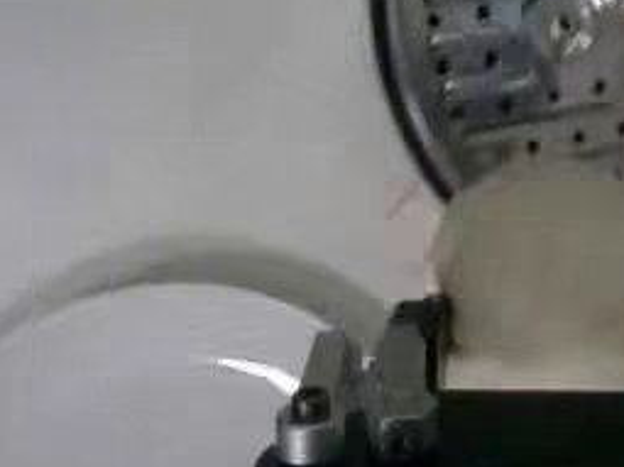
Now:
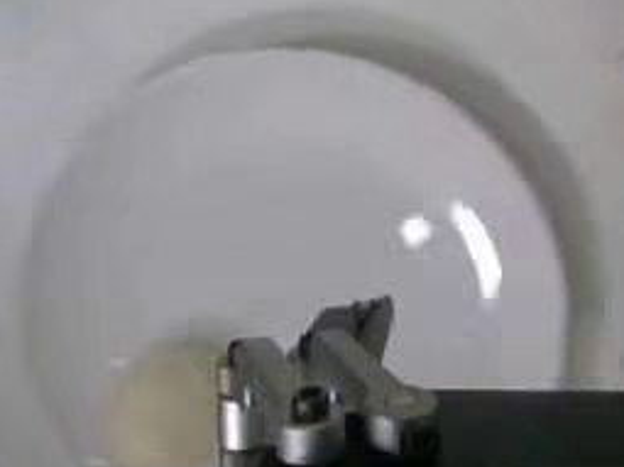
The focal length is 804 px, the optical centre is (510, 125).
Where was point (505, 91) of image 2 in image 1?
[313, 264]
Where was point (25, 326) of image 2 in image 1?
out of view
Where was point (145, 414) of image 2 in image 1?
out of view
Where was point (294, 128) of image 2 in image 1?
[124, 359]
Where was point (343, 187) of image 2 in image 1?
[186, 398]
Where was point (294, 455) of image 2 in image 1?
on the gripper
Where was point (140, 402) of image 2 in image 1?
out of view
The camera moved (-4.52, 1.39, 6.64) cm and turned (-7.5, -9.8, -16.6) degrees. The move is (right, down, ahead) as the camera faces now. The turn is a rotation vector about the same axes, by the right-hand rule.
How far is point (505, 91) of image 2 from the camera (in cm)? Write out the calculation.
Same point in image 1: (313, 264)
Lens distortion: small
Without the rotation = (313, 264) rotated by (7.5, 9.8, 16.6) degrees = (439, 116)
Shift in x = 439 - 505 = -66 px
Pixels from centre = 439 - 510 = -71 px
Depth = (focal length · move right - pixels from centre · move ahead) / shift = (804 · (-4.52) - (-71) · 6.64) / (-66) = (-3634.08 - (-471.44)) / (-66) = -3162.64 / (-66) = 47.9 cm
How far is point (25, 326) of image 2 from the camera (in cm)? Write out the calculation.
Same point in image 1: out of view, so can't triangulate
Depth by eye ≈ 47.8 cm
